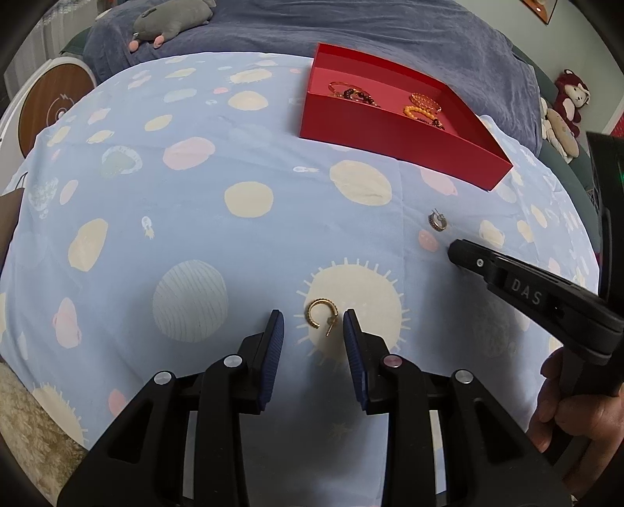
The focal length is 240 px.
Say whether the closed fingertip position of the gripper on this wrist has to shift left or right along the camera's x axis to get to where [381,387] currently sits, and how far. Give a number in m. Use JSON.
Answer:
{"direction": "right", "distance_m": 0.023}

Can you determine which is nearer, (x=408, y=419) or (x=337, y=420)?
(x=408, y=419)

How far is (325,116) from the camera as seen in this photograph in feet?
0.596

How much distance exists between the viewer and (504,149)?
0.342 m

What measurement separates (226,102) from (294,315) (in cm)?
24.5

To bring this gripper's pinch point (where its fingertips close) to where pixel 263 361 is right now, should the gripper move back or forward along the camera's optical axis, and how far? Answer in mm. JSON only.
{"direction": "back", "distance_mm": 51}

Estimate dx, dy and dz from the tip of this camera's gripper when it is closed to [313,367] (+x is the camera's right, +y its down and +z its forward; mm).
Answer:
(1, 26, -13)

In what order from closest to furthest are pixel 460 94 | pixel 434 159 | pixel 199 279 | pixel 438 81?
pixel 199 279, pixel 434 159, pixel 438 81, pixel 460 94

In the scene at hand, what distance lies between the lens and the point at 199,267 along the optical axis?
132 millimetres

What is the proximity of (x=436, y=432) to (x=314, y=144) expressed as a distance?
0.802 ft

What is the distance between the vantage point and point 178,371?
10.2 centimetres

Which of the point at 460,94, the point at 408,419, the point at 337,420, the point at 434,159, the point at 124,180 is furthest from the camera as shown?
the point at 460,94

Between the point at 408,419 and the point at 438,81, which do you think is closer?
the point at 408,419

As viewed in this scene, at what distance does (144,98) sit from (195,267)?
0.292 meters

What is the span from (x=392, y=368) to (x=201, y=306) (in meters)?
0.103

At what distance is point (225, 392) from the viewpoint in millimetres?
62

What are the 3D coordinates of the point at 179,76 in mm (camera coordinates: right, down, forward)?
(-214, -285, 262)

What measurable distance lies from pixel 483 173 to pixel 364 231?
17.9cm

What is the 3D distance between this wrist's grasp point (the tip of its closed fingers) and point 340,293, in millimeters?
23

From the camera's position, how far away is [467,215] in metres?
0.200

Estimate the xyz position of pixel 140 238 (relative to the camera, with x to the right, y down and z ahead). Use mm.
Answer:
(-117, -10, 133)

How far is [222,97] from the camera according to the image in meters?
0.230

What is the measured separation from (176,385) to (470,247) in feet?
0.626

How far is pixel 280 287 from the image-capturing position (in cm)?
13.6

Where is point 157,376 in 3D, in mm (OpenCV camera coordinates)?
(-54, 43, 63)

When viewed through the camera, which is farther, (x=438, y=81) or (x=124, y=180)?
(x=438, y=81)

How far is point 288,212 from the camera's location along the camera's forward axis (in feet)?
0.532
